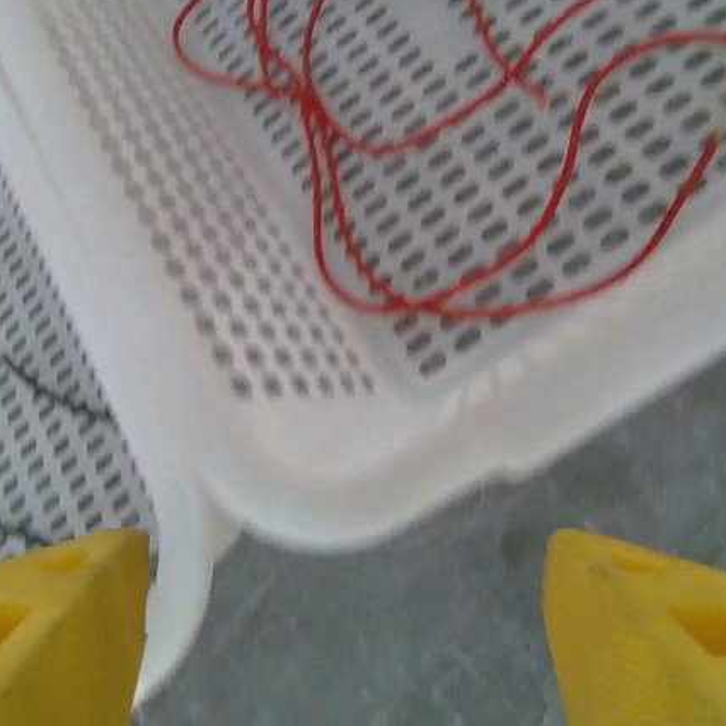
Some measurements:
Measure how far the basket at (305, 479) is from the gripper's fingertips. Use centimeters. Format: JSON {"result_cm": 6.3}
